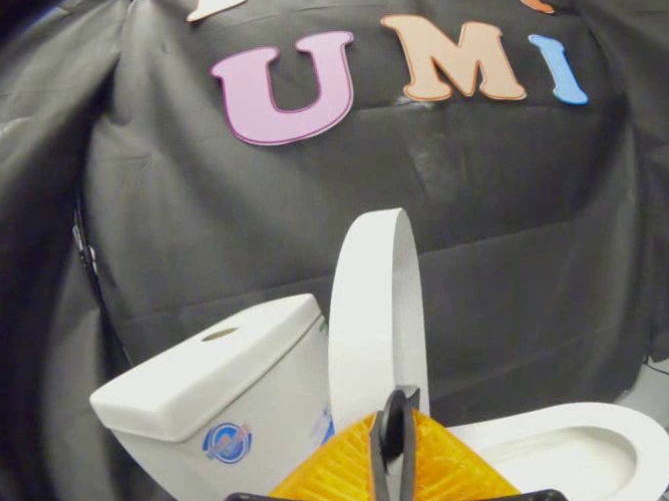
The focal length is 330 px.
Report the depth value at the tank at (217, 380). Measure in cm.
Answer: 22.9
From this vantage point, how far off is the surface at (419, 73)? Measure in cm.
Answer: 60.9
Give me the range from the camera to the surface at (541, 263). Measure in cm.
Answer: 67.9
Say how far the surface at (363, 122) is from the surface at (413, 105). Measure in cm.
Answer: 11.8
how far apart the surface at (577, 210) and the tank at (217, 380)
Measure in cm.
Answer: 88.6
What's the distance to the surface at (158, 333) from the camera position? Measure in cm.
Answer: 59.5
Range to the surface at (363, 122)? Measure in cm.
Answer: 62.5
